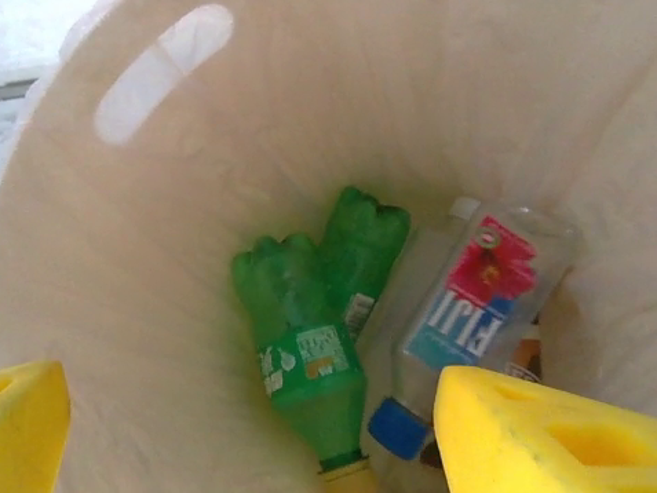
Question: If a sideways scanning beam hits the green bottle seen at column 314, row 378 after the Fiji bottle seen at column 514, row 254, is it travelling toward the right or left?
Answer: Left

Question: If the robot grabbed the Fiji bottle seen at column 514, row 254 when it meant to grab the green bottle seen at column 314, row 378, did it err to the right or left?
Answer: Right

